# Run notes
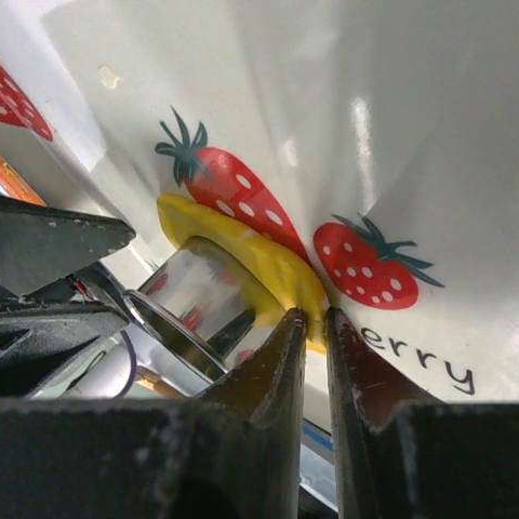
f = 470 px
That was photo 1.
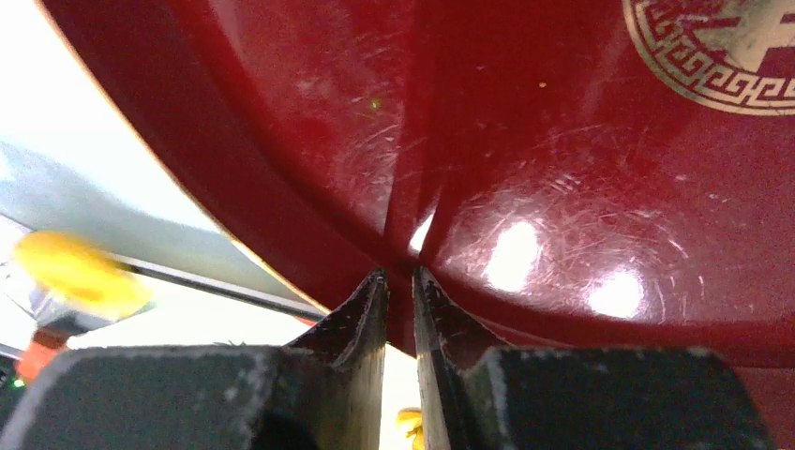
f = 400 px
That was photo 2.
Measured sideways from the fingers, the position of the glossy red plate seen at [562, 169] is 1.7 inches to the right.
